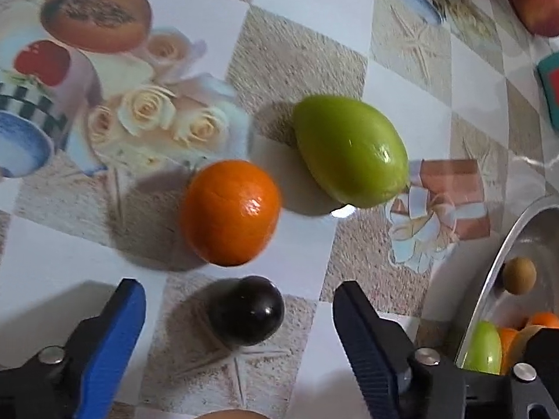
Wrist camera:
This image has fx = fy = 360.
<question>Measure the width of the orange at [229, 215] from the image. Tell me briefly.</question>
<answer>Somewhere near 32mm.</answer>
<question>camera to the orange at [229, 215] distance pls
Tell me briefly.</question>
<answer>110mm from the camera.</answer>
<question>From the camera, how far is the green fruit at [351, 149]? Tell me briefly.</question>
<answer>Depth: 125mm.</answer>
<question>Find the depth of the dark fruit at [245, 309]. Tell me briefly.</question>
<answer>Maybe 116mm.</answer>
